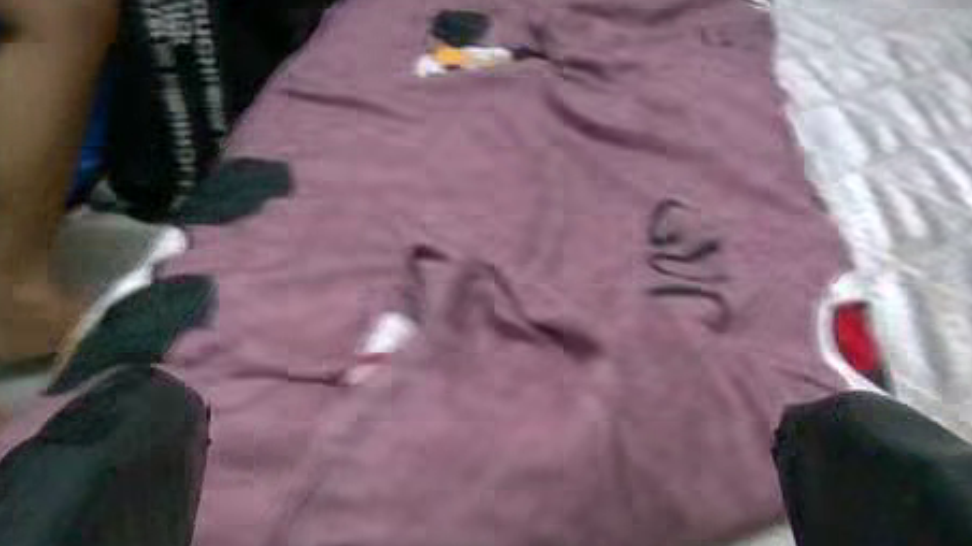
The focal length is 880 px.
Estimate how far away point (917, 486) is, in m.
0.07
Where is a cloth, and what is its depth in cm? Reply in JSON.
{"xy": [499, 364], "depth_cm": 35.0}
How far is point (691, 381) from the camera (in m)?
0.36
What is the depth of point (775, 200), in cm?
52.1
